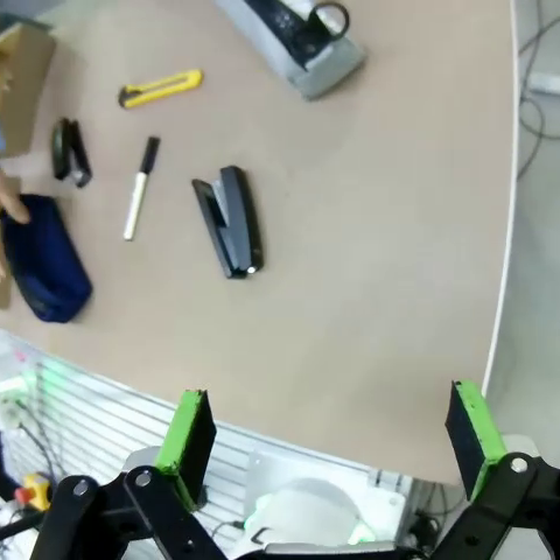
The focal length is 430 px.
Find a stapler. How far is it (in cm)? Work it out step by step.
Position in the image: (229, 219)
Edge pixels: (208, 231), (256, 215)
Span in the image = sqrt((256 - 208)**2 + (231 - 215)**2) = 51 px
True span ~ 5.3 cm
Depth = focal length * true span / span in the image = 430 * 5.3 / 51 = 44.7 cm
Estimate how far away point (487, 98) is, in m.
0.355
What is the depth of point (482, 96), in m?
0.357
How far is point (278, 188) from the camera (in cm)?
44.0
